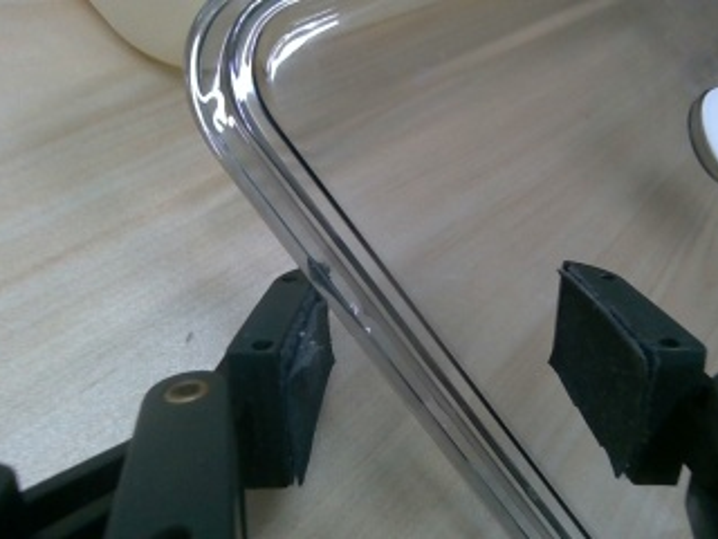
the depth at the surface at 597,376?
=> 0.082 m
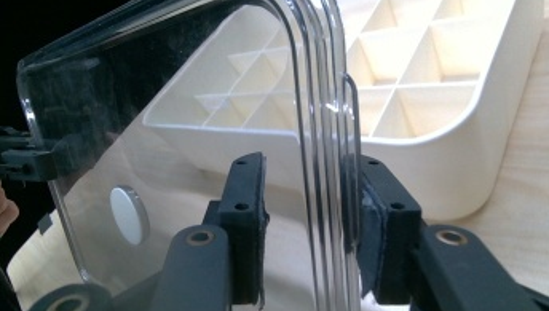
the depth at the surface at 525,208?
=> 0.177 m
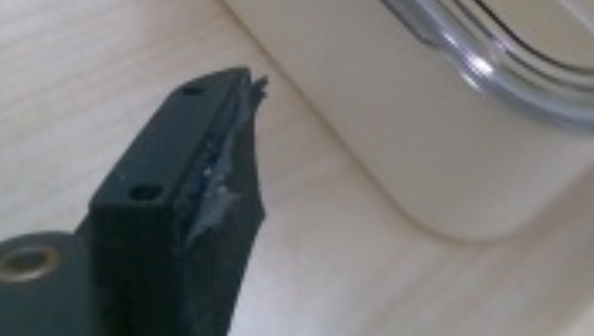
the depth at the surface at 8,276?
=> 0.070 m
